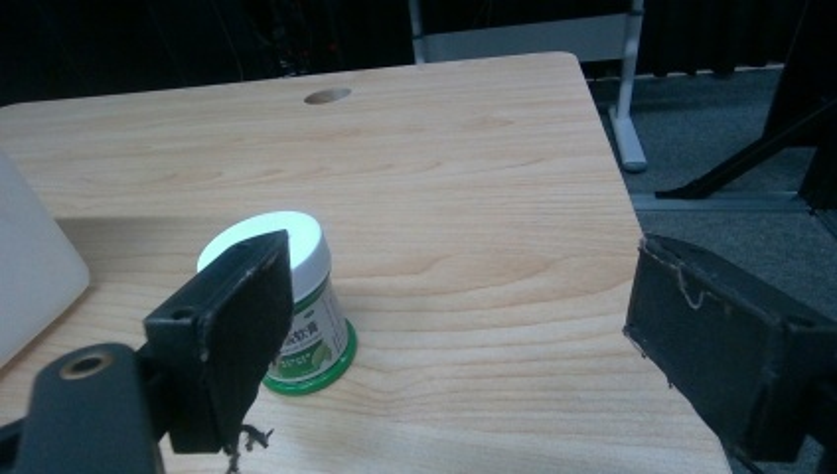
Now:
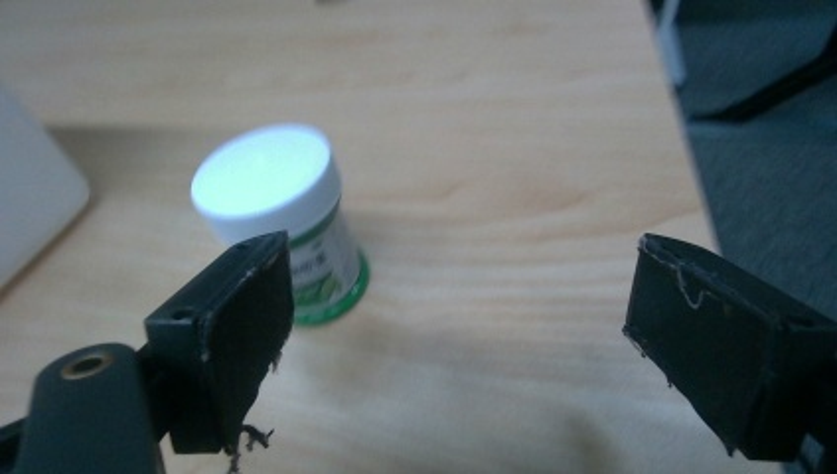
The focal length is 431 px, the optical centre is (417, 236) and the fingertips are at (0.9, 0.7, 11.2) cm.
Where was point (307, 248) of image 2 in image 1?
[300, 316]
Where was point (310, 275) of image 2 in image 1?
[302, 343]
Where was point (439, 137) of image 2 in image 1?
[418, 218]
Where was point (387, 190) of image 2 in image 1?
[372, 267]
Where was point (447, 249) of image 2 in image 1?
[428, 317]
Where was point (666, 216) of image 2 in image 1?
[623, 279]
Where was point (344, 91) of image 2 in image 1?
[331, 181]
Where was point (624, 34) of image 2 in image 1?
[578, 124]
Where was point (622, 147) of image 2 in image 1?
[581, 220]
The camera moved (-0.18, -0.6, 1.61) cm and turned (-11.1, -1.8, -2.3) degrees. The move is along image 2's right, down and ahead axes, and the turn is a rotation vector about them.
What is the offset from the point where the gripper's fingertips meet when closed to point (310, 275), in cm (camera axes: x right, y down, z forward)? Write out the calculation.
Same point in image 1: (302, 343)
Lens distortion: small
Corrected for the turn = (302, 343) rotated by (11.1, 1.8, 2.3) degrees = (317, 253)
Disparity in y = 253 - 275 = -22 px
Pixels from centre = 253 - 236 = 17 px
Depth = (focal length * move down - pixels from centre * move ahead) / disparity = (431 * (-0.6) - 17 * 1.61) / (-22) = (-258.6 - 27.37) / (-22) = -285.97 / (-22) = 13.0 cm
Right of the camera = (x - centre x) * depth / focal length = (310 - 417) * 13.0 / 431 = -3.2 cm
Down from the camera = (y - centre y) * depth / focal length = (275 - 236) * 13.0 / 431 = 1.2 cm
From the fingertips = (right, down, depth) - fingertips = (-3.2, 1.2, 13.0) - (0.9, 0.7, 11.2) = (-4.1, 0.5, 1.8) cm
Between the fingers? no
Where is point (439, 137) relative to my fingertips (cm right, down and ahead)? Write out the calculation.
Same point in image 1: (418, 218)
Lens distortion: small
Corrected for the turn = (418, 218) rotated by (11.1, 1.8, 2.3) degrees = (434, 133)
Disparity in x = 434 - 439 = -5 px, too small to triangulate
Depth ≈ 21.2 cm
Right of the camera = (x - centre x) * depth / focal length = (439 - 417) * 21.2 / 431 = 1.1 cm
Down from the camera = (y - centre y) * depth / focal length = (137 - 236) * 21.2 / 431 = -4.9 cm
From the fingertips = (right, down, depth) - fingertips = (1.1, -4.9, 21.2) - (0.9, 0.7, 11.2) = (0.2, -5.6, 10.0) cm
Between the fingers? no
